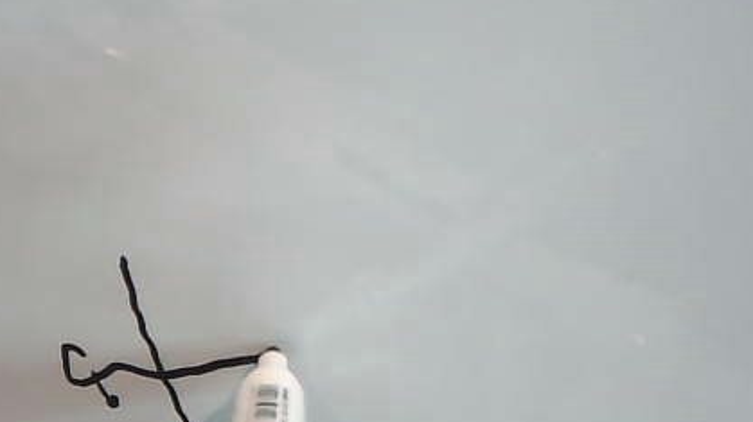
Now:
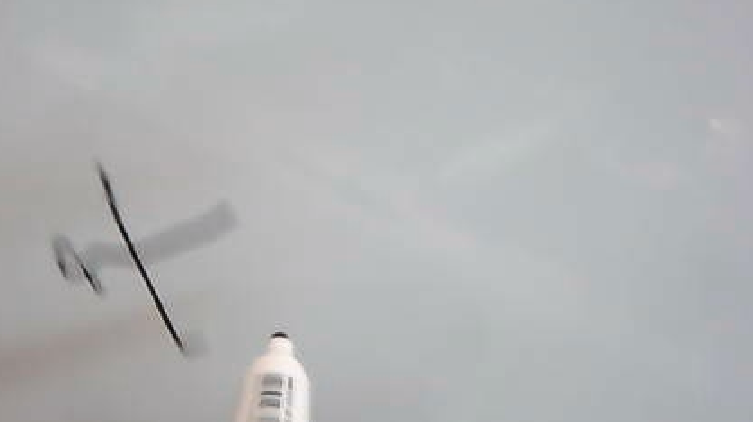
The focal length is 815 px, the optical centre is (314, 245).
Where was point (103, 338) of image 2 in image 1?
out of view
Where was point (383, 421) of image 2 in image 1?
out of view
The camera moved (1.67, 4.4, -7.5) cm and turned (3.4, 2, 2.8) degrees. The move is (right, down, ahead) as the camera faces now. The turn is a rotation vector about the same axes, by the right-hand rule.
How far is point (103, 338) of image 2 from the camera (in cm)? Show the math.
Match in image 1: out of view, so can't triangulate
Depth by eye ≈ 30.5 cm
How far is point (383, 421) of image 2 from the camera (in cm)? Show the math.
Match in image 1: out of view, so can't triangulate
Depth by eye ≈ 27.2 cm
